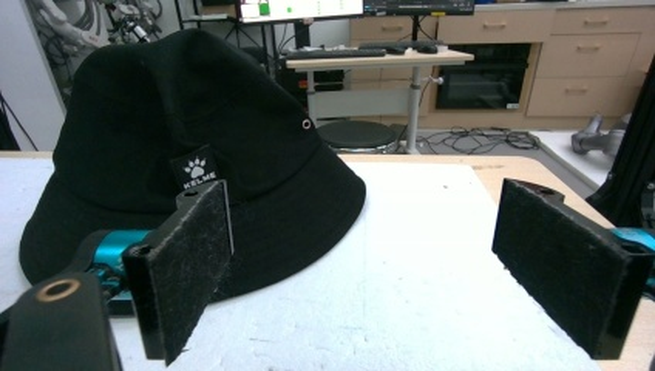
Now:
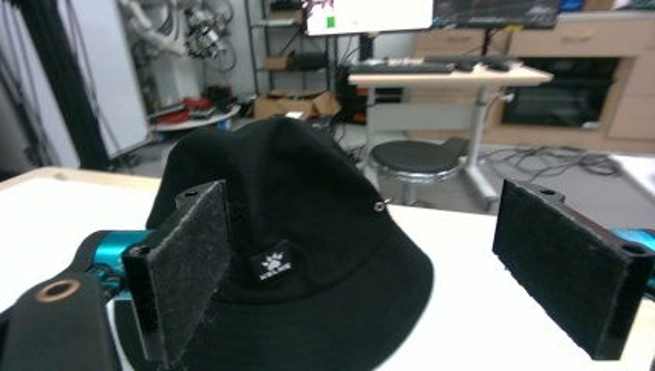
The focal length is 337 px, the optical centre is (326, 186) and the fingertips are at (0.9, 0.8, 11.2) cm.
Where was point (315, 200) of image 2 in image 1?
[240, 117]
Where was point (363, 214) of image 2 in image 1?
[291, 131]
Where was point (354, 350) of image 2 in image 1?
[288, 250]
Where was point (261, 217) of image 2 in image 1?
[178, 118]
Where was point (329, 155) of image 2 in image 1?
[250, 68]
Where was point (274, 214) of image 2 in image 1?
[196, 129]
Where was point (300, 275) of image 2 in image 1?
[227, 184]
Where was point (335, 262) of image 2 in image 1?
[264, 174]
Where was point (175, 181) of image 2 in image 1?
[84, 103]
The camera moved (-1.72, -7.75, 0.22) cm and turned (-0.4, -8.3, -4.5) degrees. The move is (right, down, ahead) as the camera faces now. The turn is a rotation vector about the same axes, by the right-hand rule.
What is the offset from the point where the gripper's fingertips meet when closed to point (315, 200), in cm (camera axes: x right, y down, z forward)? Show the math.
Match in image 1: (240, 117)
Lens distortion: small
Corrected for the turn = (240, 117) rotated by (0.4, 8.3, 4.5) degrees = (296, 112)
Disparity in y = 112 - 200 = -88 px
Pixels from centre = 112 - 186 = -74 px
Depth = (focal length * move down - pixels from centre * move ahead) / disparity = (337 * (-7.75) - (-74) * 0.22) / (-88) = (-2611.75 - (-16.28)) / (-88) = -2595.47 / (-88) = 29.5 cm
Right of the camera = (x - centre x) * depth / focal length = (315 - 326) * 29.5 / 337 = -1.0 cm
Down from the camera = (y - centre y) * depth / focal length = (200 - 186) * 29.5 / 337 = 1.2 cm
Offset = (right, down, depth) - fingertips = (-1.0, 1.2, 29.5) - (0.9, 0.8, 11.2) = (-1.9, 0.4, 18.3) cm
Would closing now pinch that exact spot? no
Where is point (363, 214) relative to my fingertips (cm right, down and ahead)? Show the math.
Match in image 1: (291, 131)
Lens distortion: small
Corrected for the turn = (291, 131) rotated by (0.4, 8.3, 4.5) degrees = (344, 128)
Disparity in y = 128 - 214 = -86 px
Pixels from centre = 128 - 186 = -58 px
Depth = (focal length * move down - pixels from centre * move ahead) / disparity = (337 * (-7.75) - (-58) * 0.22) / (-86) = (-2611.75 - (-12.76)) / (-86) = -2598.99 / (-86) = 30.2 cm
Right of the camera = (x - centre x) * depth / focal length = (363 - 326) * 30.2 / 337 = 3.3 cm
Down from the camera = (y - centre y) * depth / focal length = (214 - 186) * 30.2 / 337 = 2.5 cm
Offset = (right, down, depth) - fingertips = (3.3, 2.5, 30.2) - (0.9, 0.8, 11.2) = (2.4, 1.7, 19.0) cm
Would closing now pinch that exact spot? no
